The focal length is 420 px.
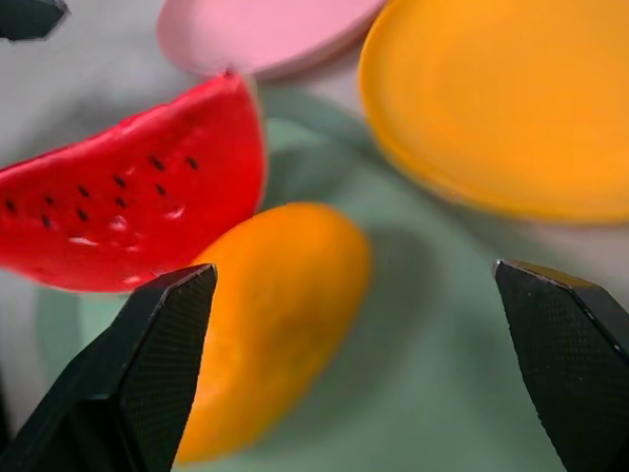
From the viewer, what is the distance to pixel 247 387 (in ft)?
0.414

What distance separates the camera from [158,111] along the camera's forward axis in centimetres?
16.3

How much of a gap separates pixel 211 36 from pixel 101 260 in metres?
0.199

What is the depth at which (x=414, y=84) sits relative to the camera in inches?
8.61

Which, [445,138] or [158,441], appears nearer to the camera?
[158,441]

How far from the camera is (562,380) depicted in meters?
0.073

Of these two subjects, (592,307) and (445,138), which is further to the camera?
(445,138)

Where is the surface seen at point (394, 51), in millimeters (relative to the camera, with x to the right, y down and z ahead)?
(44, -102, 230)

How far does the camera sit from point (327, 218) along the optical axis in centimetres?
14.6

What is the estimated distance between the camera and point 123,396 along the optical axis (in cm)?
5.7

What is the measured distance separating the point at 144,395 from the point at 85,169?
0.441 ft

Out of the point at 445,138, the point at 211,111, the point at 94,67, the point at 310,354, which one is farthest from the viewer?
the point at 94,67

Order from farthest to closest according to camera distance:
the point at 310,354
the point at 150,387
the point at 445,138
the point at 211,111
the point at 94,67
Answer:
the point at 94,67 > the point at 445,138 > the point at 211,111 > the point at 310,354 > the point at 150,387

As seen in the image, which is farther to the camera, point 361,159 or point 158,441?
point 361,159

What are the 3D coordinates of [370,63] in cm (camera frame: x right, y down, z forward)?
(3.0, -9.2, 22.3)

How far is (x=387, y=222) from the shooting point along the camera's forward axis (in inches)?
7.37

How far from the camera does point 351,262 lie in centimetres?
14.0

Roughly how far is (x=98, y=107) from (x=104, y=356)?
1.024 feet

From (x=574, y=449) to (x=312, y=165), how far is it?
170 millimetres

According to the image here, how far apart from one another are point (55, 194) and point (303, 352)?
124 mm

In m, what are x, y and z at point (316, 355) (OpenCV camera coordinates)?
(0.001, 0.039, 0.136)

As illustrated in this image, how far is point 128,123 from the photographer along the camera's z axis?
16.5cm

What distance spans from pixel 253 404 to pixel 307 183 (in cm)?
11.6
